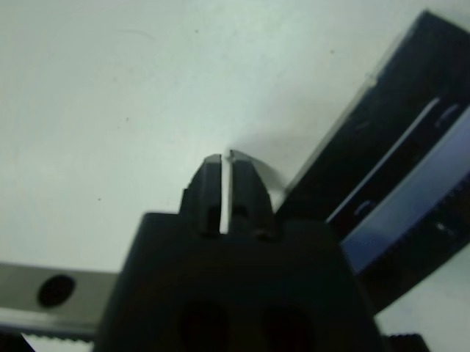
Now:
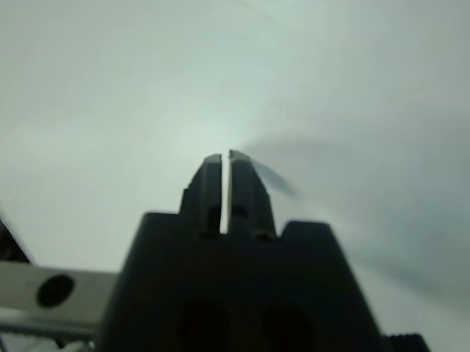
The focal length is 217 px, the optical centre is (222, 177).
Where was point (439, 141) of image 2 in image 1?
out of view
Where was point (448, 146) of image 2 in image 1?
out of view
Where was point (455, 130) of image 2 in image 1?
out of view
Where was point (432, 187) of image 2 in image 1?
out of view
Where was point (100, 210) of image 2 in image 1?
out of view
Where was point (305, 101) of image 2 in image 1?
out of view
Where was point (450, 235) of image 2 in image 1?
out of view
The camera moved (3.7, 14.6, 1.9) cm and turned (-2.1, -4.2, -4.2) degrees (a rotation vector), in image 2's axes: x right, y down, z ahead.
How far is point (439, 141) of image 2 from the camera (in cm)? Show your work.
In image 1: out of view, so can't triangulate
Estimated depth ≈ 8.0 cm
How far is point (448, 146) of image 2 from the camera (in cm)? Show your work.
In image 1: out of view, so can't triangulate
Estimated depth ≈ 7.9 cm
